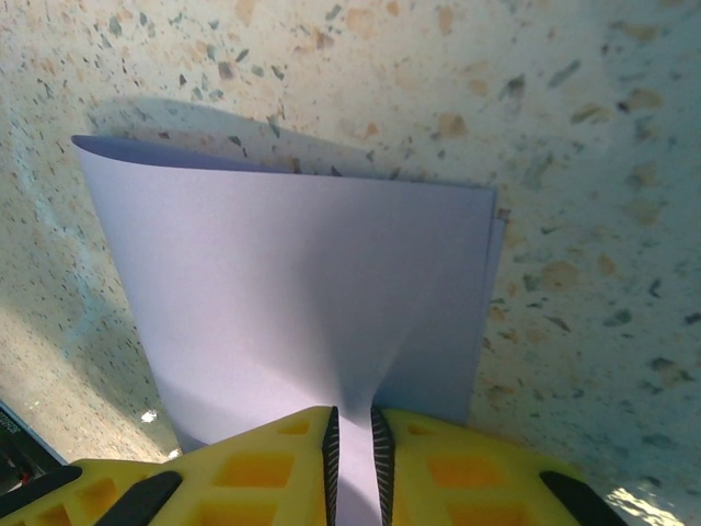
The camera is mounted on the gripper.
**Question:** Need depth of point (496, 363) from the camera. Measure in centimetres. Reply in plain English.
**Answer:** In camera coordinates, point (496, 363) has a depth of 6.9 cm.

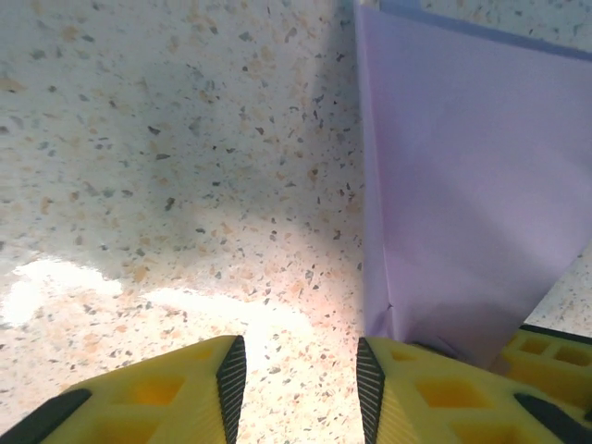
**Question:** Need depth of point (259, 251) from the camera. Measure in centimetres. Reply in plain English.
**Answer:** In camera coordinates, point (259, 251) has a depth of 12.4 cm.

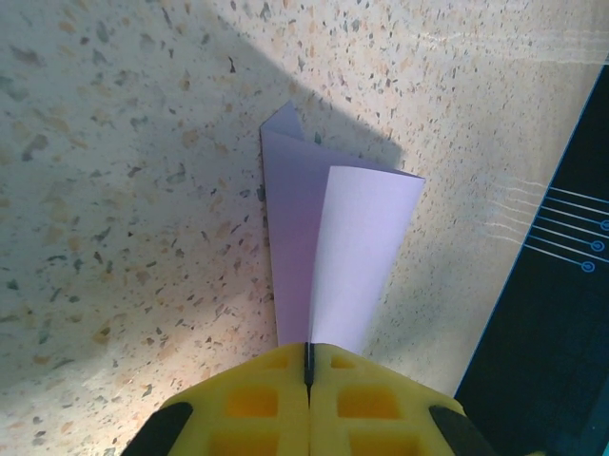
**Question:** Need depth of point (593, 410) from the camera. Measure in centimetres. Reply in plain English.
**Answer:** In camera coordinates, point (593, 410) has a depth of 56.7 cm.

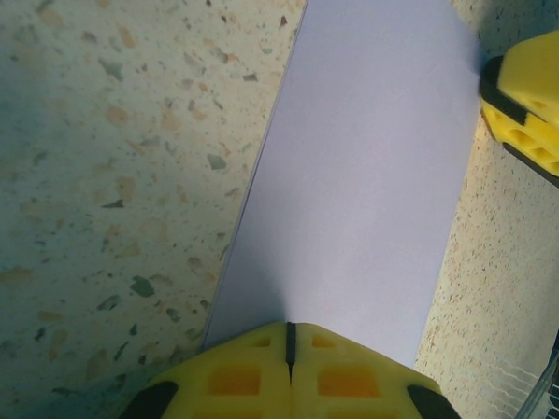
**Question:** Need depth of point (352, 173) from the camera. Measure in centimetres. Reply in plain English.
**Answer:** In camera coordinates, point (352, 173) has a depth of 9.9 cm.

